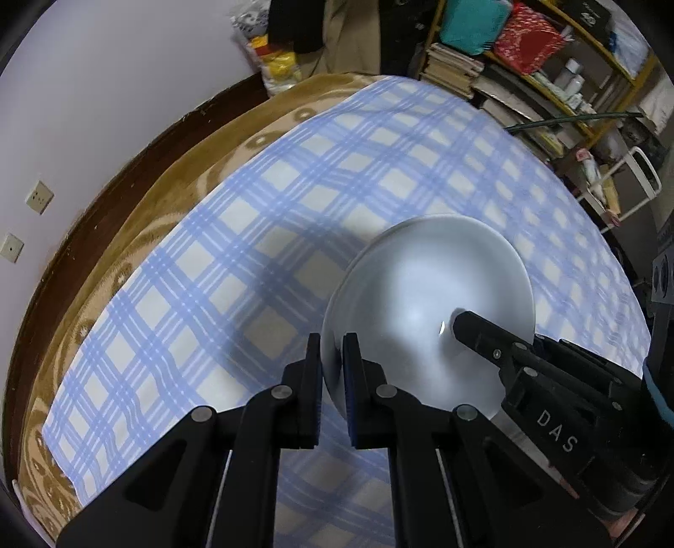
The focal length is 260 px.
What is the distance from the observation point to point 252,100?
88.9cm

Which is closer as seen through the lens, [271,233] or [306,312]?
[306,312]

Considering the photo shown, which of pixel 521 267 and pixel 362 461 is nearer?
pixel 521 267

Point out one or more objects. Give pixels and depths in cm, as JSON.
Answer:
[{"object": "brown patterned underlay", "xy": [139, 219], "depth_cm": 30.6}, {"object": "blue checked tablecloth", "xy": [261, 236], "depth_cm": 21.2}, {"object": "white bowl", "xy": [426, 295], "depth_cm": 14.6}]

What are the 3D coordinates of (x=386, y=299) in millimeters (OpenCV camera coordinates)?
(29, 14, 142)

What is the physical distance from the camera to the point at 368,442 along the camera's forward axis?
0.064 metres

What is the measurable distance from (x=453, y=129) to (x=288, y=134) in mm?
211

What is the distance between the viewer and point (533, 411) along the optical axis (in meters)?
0.060

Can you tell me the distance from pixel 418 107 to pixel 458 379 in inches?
13.31

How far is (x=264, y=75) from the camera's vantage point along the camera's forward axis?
2.484 ft

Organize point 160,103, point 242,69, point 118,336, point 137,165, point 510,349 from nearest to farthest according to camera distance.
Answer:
point 510,349, point 118,336, point 160,103, point 137,165, point 242,69

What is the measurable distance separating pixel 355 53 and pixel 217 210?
861 mm

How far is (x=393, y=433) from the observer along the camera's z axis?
0.204ft

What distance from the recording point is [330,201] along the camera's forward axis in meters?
0.222

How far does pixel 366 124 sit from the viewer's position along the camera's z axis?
0.267m

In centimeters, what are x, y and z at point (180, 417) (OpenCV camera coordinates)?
(-11.6, 10.8, 15.0)

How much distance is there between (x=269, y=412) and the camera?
2.58 inches

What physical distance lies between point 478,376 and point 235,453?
13.6 centimetres
